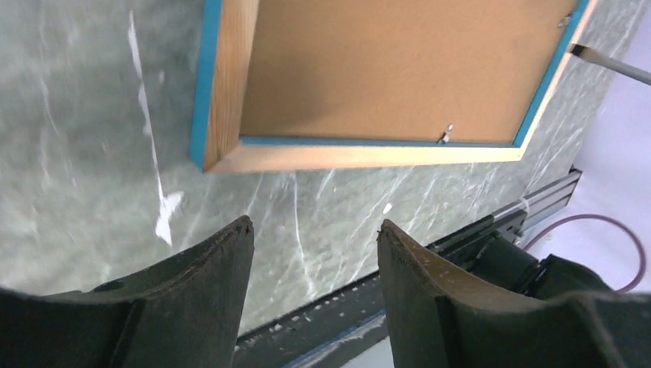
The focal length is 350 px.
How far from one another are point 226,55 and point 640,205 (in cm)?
66.8

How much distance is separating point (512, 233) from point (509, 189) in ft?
0.30

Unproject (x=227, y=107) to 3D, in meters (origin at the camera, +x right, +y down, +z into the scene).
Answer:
(-0.043, -0.034, 0.153)

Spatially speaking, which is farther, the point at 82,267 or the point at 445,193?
the point at 445,193

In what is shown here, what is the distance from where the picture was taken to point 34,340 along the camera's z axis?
44 mm

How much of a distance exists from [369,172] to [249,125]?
0.11m

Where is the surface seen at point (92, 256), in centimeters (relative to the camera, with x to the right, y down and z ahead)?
(-11.3, 3.5, 17.0)

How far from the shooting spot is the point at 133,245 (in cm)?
18.0

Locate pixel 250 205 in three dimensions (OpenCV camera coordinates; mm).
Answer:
(-45, 13, 211)

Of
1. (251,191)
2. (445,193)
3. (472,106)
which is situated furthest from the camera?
(445,193)

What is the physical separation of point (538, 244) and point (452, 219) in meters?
0.37

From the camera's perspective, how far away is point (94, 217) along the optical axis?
0.16 metres

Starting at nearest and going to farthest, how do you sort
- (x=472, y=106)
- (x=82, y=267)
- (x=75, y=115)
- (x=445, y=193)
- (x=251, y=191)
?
(x=75, y=115), (x=82, y=267), (x=251, y=191), (x=472, y=106), (x=445, y=193)

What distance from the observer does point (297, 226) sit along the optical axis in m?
0.24

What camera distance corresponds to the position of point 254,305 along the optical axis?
0.26 meters

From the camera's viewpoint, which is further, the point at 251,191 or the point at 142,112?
the point at 251,191

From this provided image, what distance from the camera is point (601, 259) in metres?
0.60

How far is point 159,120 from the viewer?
0.522 ft

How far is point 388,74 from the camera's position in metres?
0.21

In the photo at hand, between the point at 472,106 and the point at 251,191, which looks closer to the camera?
the point at 251,191

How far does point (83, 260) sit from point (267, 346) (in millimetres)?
168

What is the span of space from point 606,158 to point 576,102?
18.5 centimetres

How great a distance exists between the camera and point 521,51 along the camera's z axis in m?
0.29
